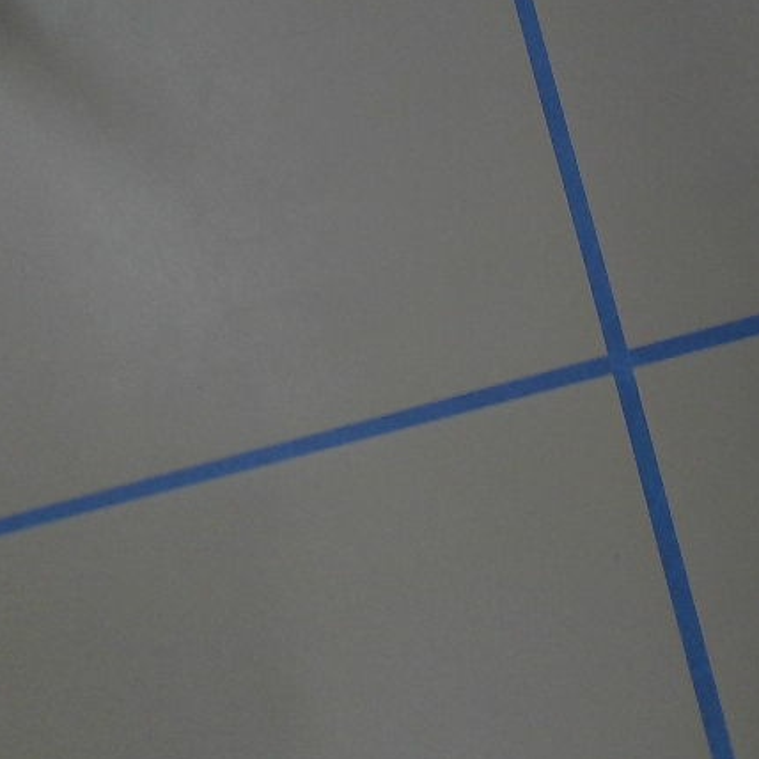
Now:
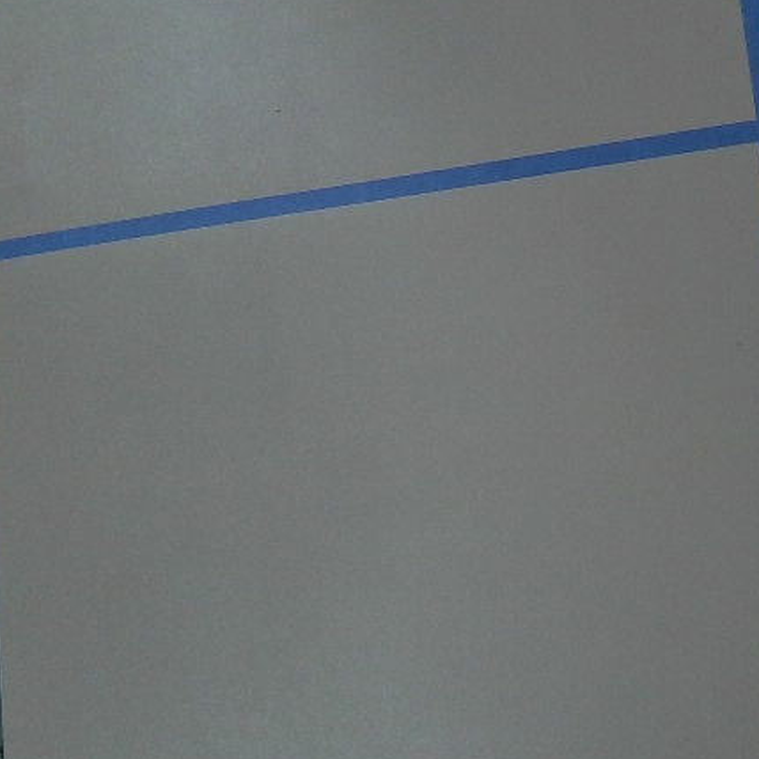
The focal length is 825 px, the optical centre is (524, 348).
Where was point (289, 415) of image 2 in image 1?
[189, 619]
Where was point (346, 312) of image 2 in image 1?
[234, 516]
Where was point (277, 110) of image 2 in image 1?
[156, 331]
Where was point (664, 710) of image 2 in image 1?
out of view
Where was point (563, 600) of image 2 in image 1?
out of view
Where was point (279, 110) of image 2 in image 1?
[157, 331]
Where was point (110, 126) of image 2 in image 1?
[4, 359]
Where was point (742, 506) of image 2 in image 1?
[612, 665]
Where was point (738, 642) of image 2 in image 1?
out of view
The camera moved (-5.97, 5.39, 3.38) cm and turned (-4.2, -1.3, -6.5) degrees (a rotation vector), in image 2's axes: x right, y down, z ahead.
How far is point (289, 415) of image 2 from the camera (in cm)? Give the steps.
In image 1: (189, 619)
Lens distortion: small
With the camera's turn undone = (189, 619) rotated by (4.2, 1.3, 6.5) degrees = (193, 514)
Parallax in y = 514 − 415 = 99 px
Pixels from centre = 514 − 348 = 166 px
Depth = (focal length × move down − pixels from centre × move ahead) ÷ parallax = (825 × 5.39 − 166 × 3.38) ÷ 99 = (4446.75 − 561.08) ÷ 99 = 3885.67 ÷ 99 = 39.2 cm
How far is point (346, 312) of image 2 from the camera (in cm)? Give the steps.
In image 1: (234, 516)
Lens distortion: small
With the camera's turn undone = (234, 516) rotated by (4.2, 1.3, 6.5) degrees = (244, 421)
Parallax in y = 421 − 312 = 109 px
Pixels from centre = 421 − 348 = 73 px
Depth = (focal length × move down − pixels from centre × move ahead) ÷ parallax = (825 × 5.39 − 73 × 3.38) ÷ 109 = (4446.75 − 246.74) ÷ 109 = 4200.01 ÷ 109 = 38.5 cm
